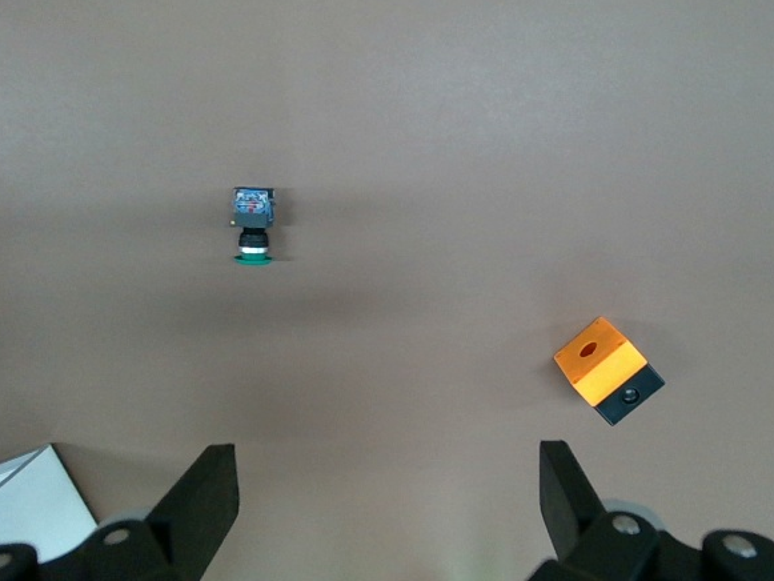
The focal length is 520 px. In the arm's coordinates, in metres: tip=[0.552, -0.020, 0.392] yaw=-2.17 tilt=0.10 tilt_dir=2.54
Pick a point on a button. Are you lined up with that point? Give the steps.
Button: at (253, 223)
Going straight down, the gripper lands at: (408, 239)
Offset right in the picture ≈ -0.154 m
Offset up in the picture ≈ 0.023 m
Picture right, in the arm's axes = (cos(yaw), sin(yaw)) = (cos(-2.17), sin(-2.17)) = (-0.564, -0.826)
Picture up, in the arm's axes = (-sin(yaw), cos(yaw)) = (0.826, -0.564)
Move = offset right × picture right + offset up × picture up = -0.154 × (-0.564, -0.826) + 0.023 × (0.826, -0.564) = (0.106, 0.114) m
Goal = tip + move = (0.552, -0.020) + (0.106, 0.114) = (0.658, 0.094) m
Length of the move = √(0.106² + 0.114²) = 0.156 m
Lined up (within 0.02 m)? 0.156 ≥ 0.02, so no
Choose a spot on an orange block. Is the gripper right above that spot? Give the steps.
Orange block: at (605, 365)
Going straight down, the gripper lands at: (408, 239)
Offset right in the picture ≈ 0.195 m
Offset up in the picture ≈ -0.117 m
Picture right, in the arm's axes = (cos(yaw), sin(yaw)) = (cos(-2.17), sin(-2.17)) = (-0.564, -0.826)
Picture up, in the arm's axes = (-sin(yaw), cos(yaw)) = (0.826, -0.564)
Move = offset right × picture right + offset up × picture up = 0.195 × (-0.564, -0.826) + (-0.117) × (0.826, -0.564) = (-0.207, -0.095) m
Goal = tip + move = (0.552, -0.020) + (-0.207, -0.095) = (0.345, -0.115) m
Length of the move = √((-0.207)² + (-0.095)²) = 0.228 m
Lined up (within 0.02 m)? 0.228 ≥ 0.02, so no
